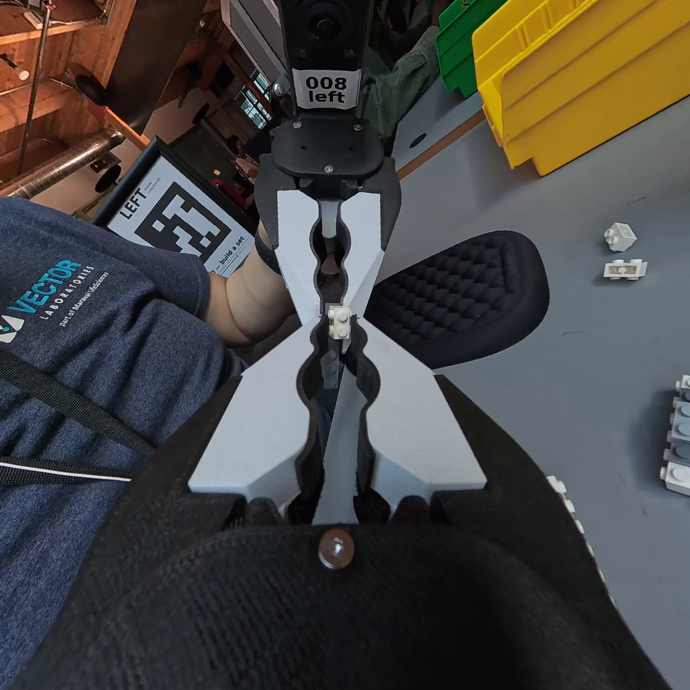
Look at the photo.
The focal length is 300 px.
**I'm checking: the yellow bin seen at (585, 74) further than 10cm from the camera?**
yes

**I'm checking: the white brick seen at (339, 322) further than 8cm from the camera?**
yes

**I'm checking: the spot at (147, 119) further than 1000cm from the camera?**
no

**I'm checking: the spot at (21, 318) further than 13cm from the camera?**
yes

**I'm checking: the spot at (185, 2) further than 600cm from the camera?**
no

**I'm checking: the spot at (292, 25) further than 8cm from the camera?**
yes

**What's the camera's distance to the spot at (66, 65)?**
roughly 413.4cm

